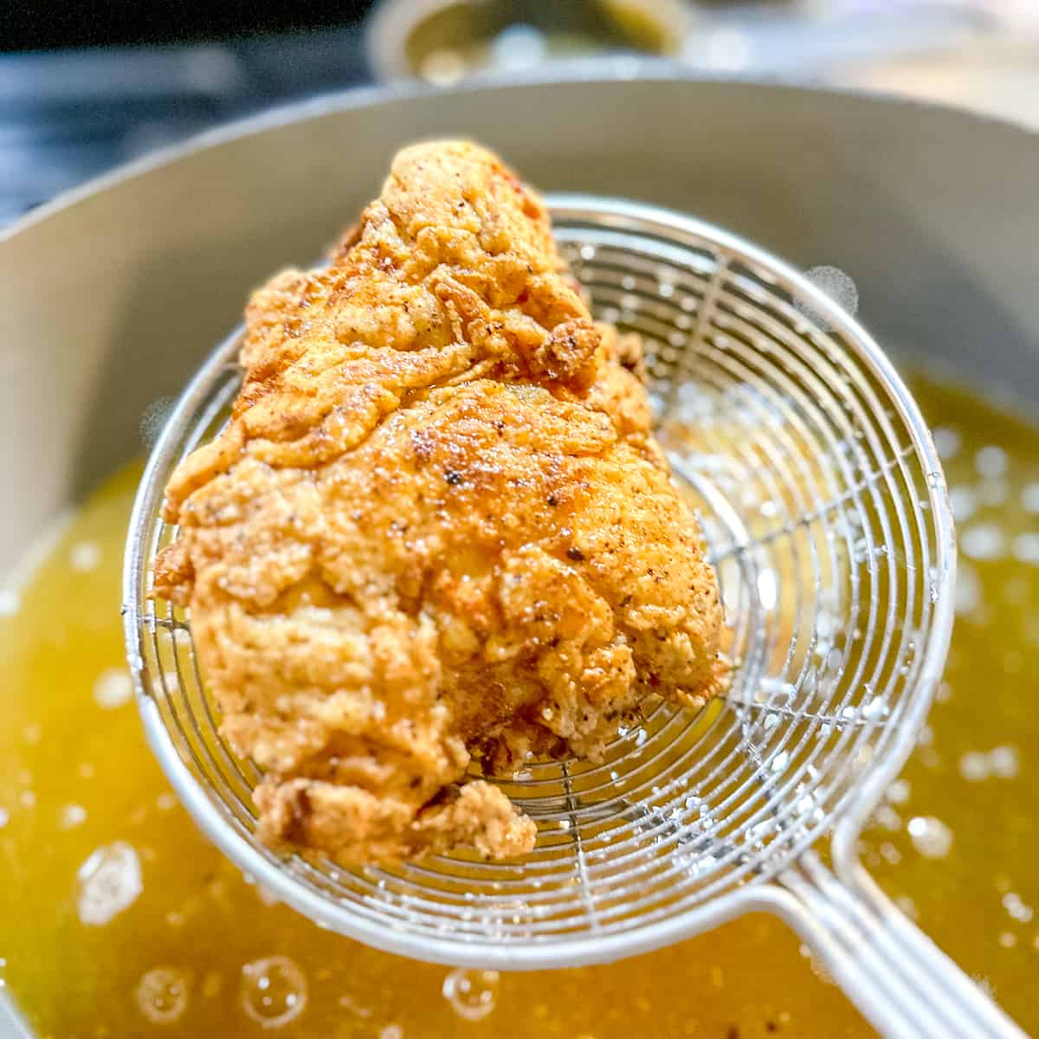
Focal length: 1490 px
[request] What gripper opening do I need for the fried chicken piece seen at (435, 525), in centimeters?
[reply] 9.6 cm
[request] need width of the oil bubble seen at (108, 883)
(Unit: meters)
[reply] 0.013 m
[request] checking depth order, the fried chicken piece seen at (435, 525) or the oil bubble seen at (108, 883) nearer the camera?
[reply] the fried chicken piece
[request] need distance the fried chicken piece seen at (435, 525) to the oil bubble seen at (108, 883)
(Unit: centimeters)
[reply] 11.6 cm
